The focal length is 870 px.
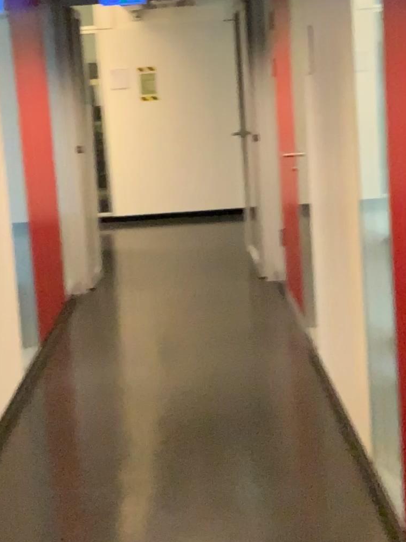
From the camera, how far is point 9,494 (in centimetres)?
331

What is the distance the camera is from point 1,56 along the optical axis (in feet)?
15.4

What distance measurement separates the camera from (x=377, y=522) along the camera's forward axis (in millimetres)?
2929

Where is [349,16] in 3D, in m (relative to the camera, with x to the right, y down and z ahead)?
(0.50, -0.86, 2.89)

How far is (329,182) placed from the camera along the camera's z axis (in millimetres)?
3348

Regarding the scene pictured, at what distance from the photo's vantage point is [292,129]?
4.45m

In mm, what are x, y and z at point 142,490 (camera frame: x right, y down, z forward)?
(-223, 801, 3279)

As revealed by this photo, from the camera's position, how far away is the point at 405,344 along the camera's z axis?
2.35 meters

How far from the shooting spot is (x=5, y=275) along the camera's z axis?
438 centimetres

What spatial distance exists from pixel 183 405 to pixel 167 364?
1.94ft

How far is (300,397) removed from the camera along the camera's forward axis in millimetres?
4098

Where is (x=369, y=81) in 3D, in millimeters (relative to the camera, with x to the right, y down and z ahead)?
(552, -626, 2836)

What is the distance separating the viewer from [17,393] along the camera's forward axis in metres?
4.40
